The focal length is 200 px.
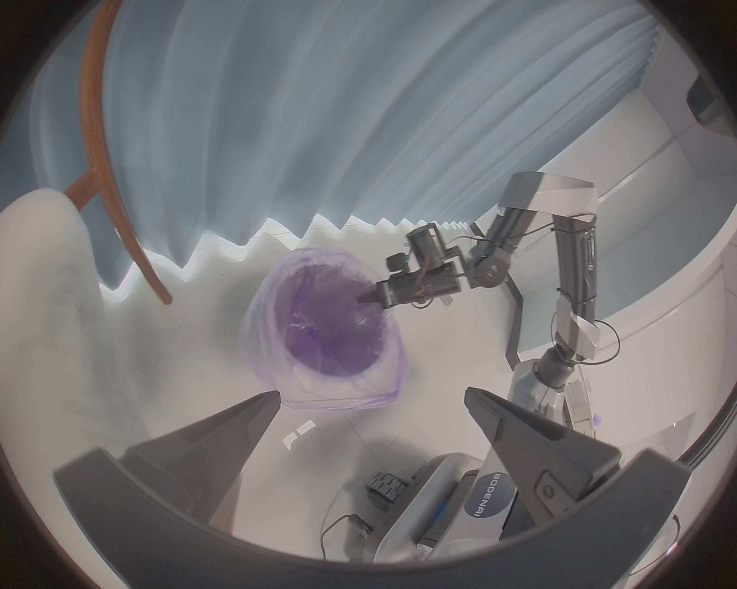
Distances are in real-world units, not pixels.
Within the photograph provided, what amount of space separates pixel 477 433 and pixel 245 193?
4.036 ft

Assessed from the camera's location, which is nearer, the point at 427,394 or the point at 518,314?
the point at 427,394

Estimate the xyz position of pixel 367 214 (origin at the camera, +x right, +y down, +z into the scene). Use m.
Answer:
(-0.005, -0.381, 0.901)

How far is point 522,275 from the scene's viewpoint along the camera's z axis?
71.81 inches

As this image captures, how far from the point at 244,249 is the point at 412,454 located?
887mm

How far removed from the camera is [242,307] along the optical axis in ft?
1.677

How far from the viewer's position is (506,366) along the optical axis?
1134mm

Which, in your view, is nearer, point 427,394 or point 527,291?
point 427,394

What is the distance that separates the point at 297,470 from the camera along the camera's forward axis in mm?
381

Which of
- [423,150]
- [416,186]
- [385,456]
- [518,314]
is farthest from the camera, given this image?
[518,314]

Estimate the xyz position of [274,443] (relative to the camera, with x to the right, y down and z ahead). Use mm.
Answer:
(-231, 365, 391)

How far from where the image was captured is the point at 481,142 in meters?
0.659

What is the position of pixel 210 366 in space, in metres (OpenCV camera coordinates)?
(-0.395, 0.176, 0.399)

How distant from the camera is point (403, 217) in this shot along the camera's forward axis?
1.064 metres

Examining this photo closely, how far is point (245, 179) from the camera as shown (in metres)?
0.360

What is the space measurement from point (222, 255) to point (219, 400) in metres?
0.430

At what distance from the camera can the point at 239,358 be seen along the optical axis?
1.471 ft

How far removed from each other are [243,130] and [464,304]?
128.0 cm

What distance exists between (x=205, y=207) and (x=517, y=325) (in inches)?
80.96

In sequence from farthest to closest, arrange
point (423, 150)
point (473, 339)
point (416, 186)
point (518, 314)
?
1. point (518, 314)
2. point (473, 339)
3. point (416, 186)
4. point (423, 150)

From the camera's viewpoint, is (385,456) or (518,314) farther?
(518,314)

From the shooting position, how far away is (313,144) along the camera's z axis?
420 millimetres

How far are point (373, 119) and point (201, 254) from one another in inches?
24.07
